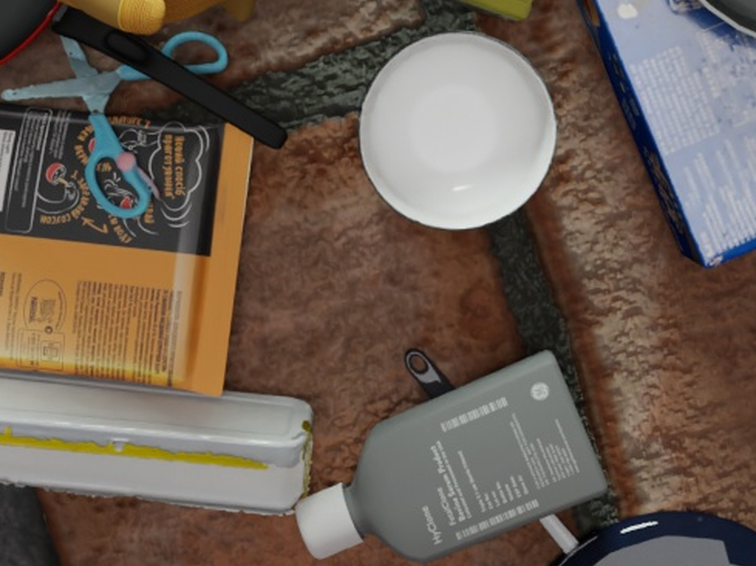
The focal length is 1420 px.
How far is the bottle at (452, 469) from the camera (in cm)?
82.9
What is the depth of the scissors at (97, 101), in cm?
83.0
